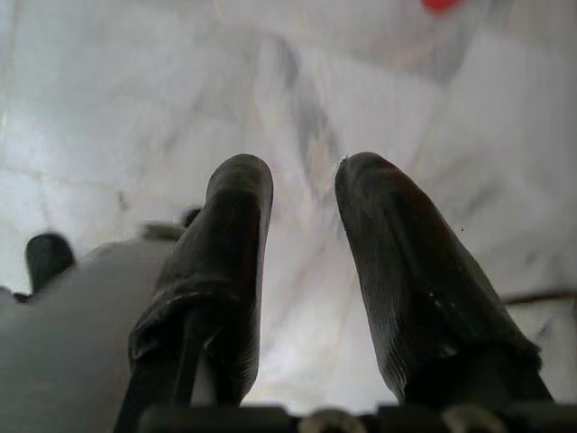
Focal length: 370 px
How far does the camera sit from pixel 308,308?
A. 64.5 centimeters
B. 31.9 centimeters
A
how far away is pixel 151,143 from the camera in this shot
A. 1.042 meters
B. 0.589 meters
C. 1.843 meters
B
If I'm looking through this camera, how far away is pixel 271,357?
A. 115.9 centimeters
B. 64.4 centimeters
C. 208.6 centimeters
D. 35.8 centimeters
B
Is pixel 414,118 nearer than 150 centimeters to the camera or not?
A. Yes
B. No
A
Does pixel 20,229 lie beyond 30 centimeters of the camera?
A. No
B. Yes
B
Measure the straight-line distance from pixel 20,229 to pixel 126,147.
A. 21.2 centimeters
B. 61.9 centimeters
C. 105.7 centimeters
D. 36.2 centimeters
A
